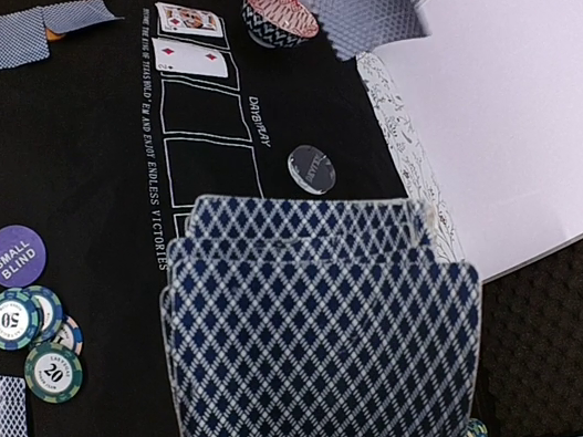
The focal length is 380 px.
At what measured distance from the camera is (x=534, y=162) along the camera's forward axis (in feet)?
1.486

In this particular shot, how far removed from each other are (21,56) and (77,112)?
0.091 m

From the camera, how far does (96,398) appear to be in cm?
20.8

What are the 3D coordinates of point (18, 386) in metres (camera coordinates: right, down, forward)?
(-0.174, 0.105, 0.179)

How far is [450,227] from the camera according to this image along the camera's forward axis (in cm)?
55.5

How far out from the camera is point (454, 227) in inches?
22.10

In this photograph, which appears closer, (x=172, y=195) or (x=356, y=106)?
(x=172, y=195)

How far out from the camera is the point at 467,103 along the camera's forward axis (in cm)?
54.5

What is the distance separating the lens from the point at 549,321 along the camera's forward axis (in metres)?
0.318

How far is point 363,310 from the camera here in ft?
0.196

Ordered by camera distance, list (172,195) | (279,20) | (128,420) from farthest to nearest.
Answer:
(279,20)
(172,195)
(128,420)

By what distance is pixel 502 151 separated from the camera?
49.5 centimetres

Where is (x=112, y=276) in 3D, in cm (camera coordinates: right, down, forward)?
(-13.1, 4.1, 25.3)

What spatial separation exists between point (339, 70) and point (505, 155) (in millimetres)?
289

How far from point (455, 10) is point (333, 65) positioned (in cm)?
25.6

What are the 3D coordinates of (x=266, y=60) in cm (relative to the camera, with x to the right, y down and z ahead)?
(-3.5, -21.0, 47.1)

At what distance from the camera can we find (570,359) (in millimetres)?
291

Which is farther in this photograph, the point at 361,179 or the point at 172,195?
the point at 361,179

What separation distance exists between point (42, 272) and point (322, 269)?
0.244m

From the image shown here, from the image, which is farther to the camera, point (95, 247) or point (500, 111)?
point (500, 111)

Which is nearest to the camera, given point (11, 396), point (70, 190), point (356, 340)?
point (356, 340)

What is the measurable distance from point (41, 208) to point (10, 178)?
0.037m

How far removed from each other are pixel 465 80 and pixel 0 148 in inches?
24.71
